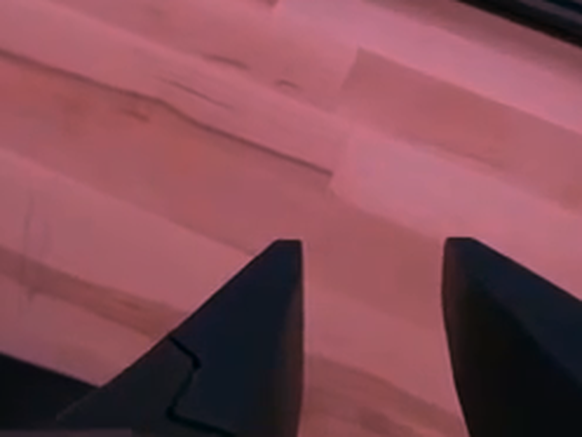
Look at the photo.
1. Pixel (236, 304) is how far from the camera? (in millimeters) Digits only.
83
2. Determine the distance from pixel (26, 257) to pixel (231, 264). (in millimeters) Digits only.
99
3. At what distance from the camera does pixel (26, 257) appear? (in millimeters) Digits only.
379
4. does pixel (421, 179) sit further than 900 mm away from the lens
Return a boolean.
False
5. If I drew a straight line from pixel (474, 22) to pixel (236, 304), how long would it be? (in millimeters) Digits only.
381
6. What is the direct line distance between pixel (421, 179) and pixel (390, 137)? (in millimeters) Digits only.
28
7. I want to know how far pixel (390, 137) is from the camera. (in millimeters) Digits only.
403
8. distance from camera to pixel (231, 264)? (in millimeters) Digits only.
380
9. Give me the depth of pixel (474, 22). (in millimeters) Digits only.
427
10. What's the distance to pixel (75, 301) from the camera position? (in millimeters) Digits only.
373
